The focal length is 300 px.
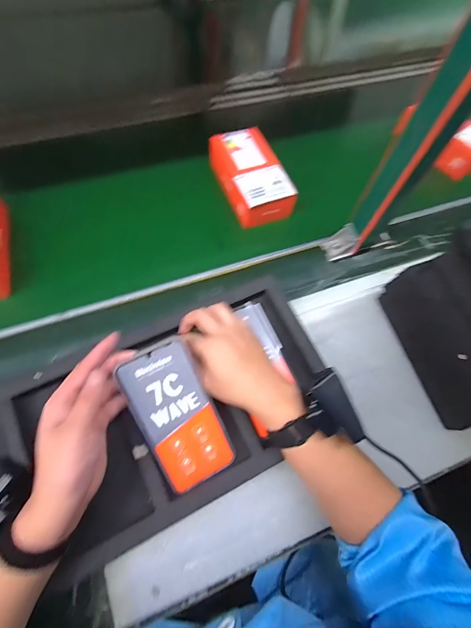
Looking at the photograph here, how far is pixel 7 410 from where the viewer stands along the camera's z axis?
1.113 feet

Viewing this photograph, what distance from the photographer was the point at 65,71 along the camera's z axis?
1145 mm

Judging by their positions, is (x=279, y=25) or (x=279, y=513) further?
(x=279, y=25)

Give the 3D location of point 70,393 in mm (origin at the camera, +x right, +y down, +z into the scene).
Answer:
(-149, 71, 271)

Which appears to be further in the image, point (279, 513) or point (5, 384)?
point (279, 513)

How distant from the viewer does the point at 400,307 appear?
1.496 feet

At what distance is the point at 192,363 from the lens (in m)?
0.33

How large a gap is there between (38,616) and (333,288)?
1.811 feet

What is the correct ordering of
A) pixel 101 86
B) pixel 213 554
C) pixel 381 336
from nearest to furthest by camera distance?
pixel 213 554 < pixel 381 336 < pixel 101 86

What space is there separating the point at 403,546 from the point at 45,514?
32.2cm

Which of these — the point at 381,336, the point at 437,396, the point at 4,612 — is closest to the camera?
the point at 4,612

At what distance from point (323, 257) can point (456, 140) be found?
41.7 centimetres

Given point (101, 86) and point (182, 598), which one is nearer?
point (182, 598)

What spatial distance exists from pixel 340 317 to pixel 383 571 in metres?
0.31

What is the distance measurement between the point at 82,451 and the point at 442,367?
445 millimetres

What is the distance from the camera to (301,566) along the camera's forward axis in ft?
1.47

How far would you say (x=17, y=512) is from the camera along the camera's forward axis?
0.25 meters

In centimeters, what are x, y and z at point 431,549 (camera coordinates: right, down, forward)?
(18.5, 22.2, 28.4)

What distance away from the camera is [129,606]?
1.125 ft

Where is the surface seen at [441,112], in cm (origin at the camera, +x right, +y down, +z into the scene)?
(21.8, -21.4, 32.0)

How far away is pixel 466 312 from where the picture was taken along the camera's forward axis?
1.155ft

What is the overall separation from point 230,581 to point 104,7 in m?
1.65

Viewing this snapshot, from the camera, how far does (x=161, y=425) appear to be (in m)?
0.33
